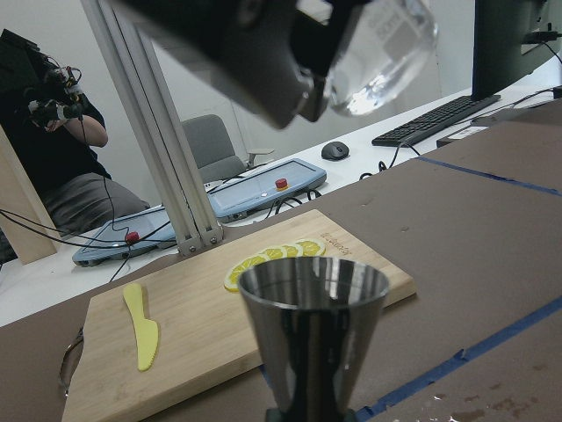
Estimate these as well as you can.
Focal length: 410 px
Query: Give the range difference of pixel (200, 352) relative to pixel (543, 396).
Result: 4 inches
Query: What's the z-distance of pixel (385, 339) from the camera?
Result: 14 inches
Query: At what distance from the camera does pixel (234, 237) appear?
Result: 24 inches
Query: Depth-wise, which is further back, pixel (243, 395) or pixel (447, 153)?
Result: pixel (447, 153)
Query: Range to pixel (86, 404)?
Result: 14 inches
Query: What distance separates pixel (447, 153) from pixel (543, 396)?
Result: 20 inches
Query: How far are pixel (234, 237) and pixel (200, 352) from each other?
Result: 10 inches
